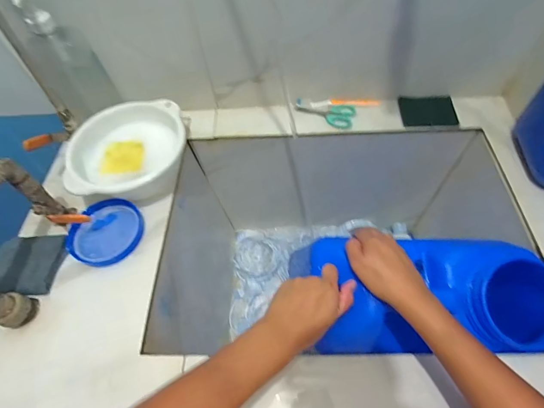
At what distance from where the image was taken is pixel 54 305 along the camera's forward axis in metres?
0.503

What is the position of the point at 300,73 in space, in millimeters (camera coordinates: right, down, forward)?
(59, -270, 672)

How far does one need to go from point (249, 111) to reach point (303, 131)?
134 millimetres

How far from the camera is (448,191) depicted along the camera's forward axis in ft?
2.404

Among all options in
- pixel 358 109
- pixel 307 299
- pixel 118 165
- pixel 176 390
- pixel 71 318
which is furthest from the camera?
pixel 358 109

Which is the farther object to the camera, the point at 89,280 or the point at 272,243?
the point at 272,243

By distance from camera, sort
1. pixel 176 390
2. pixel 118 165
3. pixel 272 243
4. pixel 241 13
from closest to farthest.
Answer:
pixel 176 390, pixel 241 13, pixel 118 165, pixel 272 243

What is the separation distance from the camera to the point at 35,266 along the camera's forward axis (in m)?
0.525

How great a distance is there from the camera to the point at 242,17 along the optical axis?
544 millimetres

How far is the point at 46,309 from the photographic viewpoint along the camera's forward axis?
502mm

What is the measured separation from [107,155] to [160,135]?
0.102 meters

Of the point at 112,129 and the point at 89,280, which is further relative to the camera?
the point at 112,129

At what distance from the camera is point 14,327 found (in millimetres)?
475

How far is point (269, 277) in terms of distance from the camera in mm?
902

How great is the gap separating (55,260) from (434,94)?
30.15 inches

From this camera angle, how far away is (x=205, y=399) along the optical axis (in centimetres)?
27.7

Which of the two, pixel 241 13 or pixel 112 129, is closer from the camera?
pixel 241 13

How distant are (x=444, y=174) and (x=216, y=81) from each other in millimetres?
532

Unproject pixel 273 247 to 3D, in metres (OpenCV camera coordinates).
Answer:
(0.004, 0.121, 0.909)

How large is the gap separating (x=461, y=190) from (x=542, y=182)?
0.170 meters

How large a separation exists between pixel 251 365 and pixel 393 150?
587 millimetres

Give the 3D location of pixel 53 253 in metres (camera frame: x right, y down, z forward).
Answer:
(-0.366, 0.083, 0.542)

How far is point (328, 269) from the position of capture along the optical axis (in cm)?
41.0
